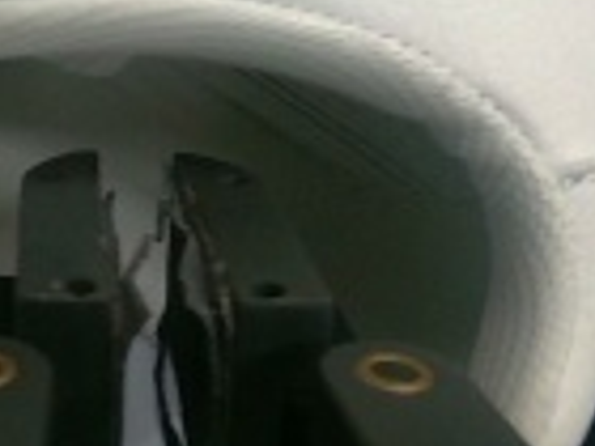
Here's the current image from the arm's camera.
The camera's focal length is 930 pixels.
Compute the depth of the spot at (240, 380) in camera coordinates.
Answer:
The spot at (240, 380) sits about 8.4 cm away.
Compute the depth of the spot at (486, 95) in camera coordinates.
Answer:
The spot at (486, 95) sits about 10.1 cm away.
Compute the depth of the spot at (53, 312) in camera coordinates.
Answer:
The spot at (53, 312) sits about 8.0 cm away.
